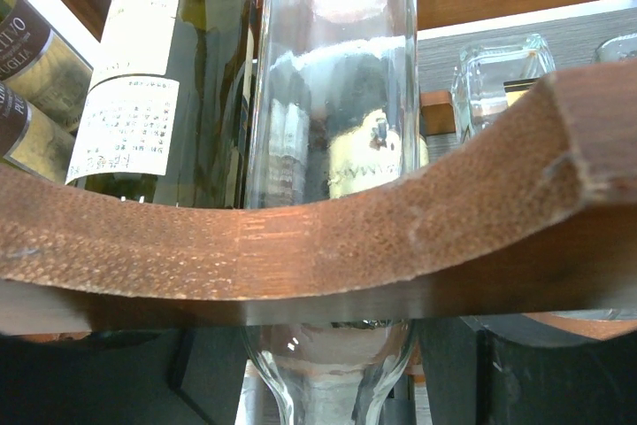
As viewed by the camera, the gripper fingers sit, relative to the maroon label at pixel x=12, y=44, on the right.
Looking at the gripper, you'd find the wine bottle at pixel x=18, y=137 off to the left in this shot.
